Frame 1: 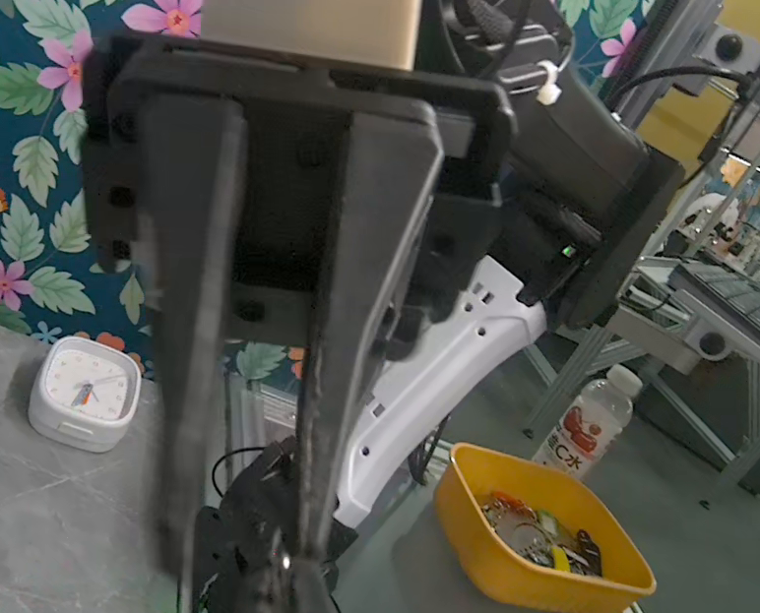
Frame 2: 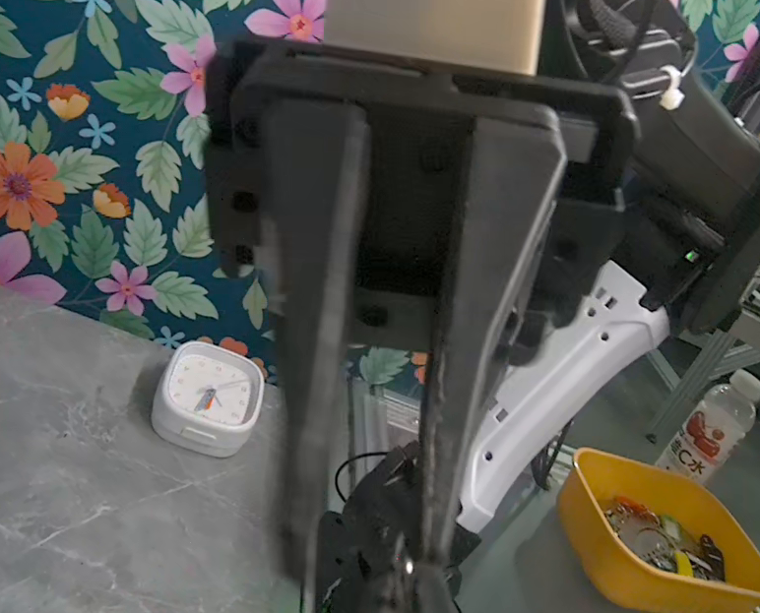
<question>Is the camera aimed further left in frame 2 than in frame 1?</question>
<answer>yes</answer>
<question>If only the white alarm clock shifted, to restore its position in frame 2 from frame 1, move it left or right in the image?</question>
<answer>right</answer>
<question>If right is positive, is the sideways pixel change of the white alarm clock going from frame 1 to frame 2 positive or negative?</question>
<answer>positive</answer>
